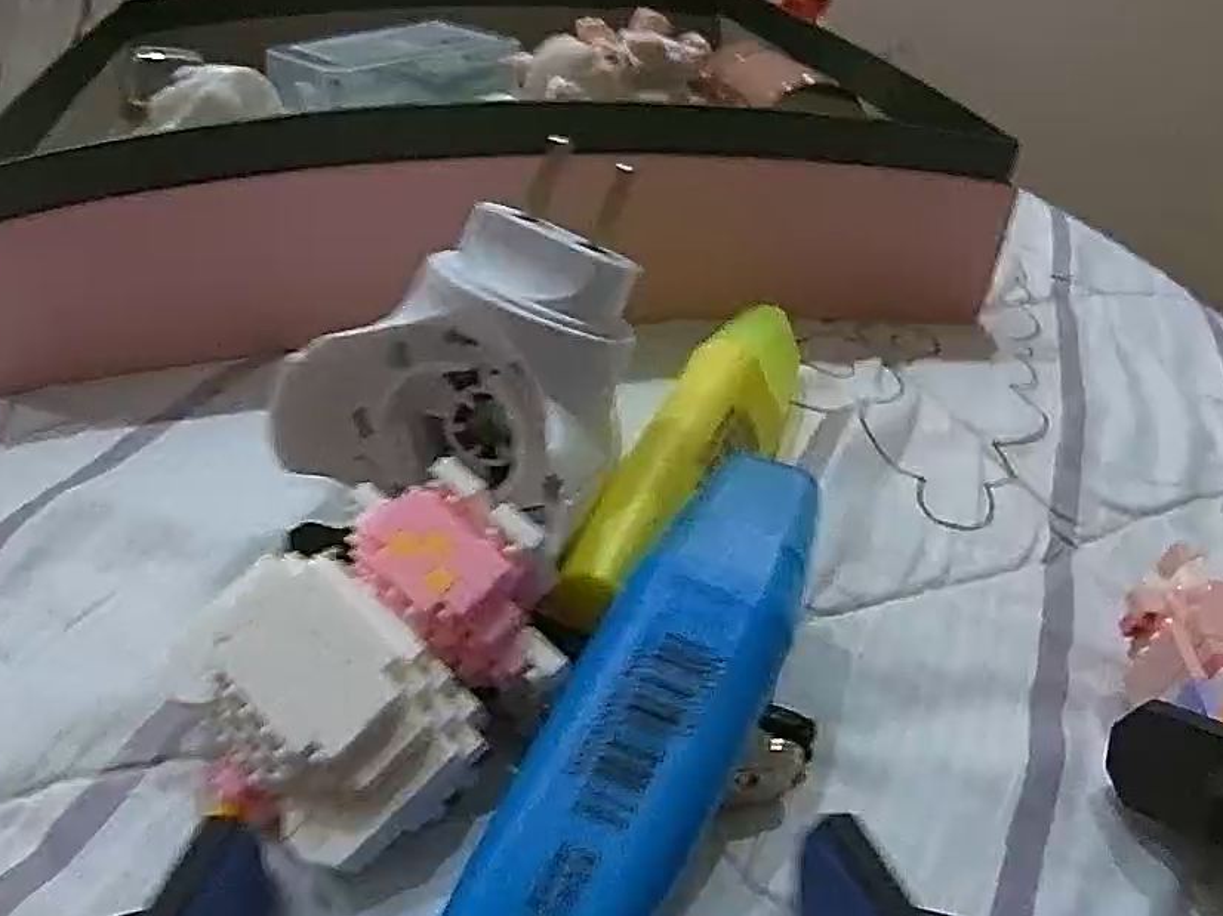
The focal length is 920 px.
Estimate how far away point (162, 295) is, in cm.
19.1
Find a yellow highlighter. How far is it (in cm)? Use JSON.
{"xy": [695, 444], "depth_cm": 15.9}
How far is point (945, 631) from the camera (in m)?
0.154
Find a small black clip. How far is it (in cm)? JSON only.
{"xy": [776, 755], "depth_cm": 12.8}
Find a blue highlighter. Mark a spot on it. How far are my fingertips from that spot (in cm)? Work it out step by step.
Where the fingertips would meet: pixel (520, 826), depth ≈ 13.1 cm
Blue highlighter: pixel (621, 770), depth ≈ 10.9 cm
Ahead = object depth − fingertip depth = 10.9 − 13.1 = -2.2 cm
Right of the fingertips ≈ 1.2 cm
Down from the fingertips ≈ -1.3 cm
Total distance = √(ahead² + right² + down²) = √((-2.2)² + 1.2² + (-1.3)²) = 2.8 cm
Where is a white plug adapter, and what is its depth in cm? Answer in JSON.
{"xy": [487, 355], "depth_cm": 13.8}
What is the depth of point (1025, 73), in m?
1.302
